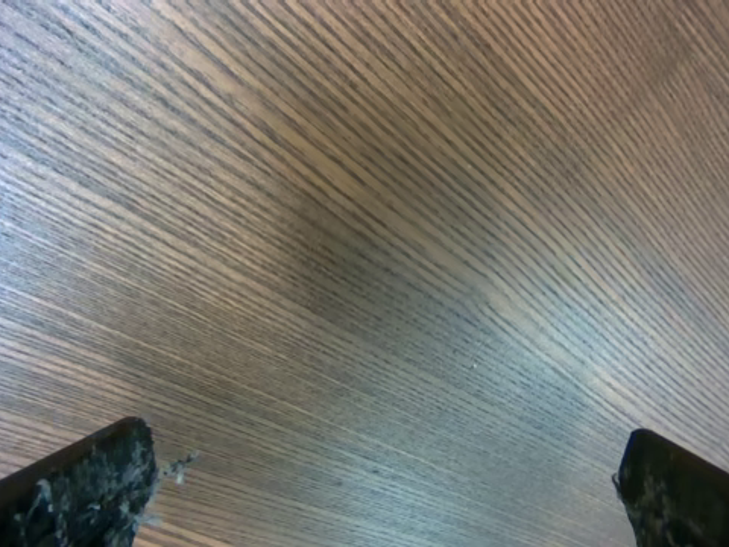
1. What is the true 3D distance from the spot at (x=172, y=436) to the spot at (x=199, y=351)? Measure in meters.
0.032 m
2. What is the true 3D distance from the spot at (x=246, y=213) to the spot at (x=248, y=142)? Measure in meters.
0.018 m
3. What is the true 3D distance from the spot at (x=571, y=178) to the spot at (x=392, y=38)? Measure in meters.
0.068 m
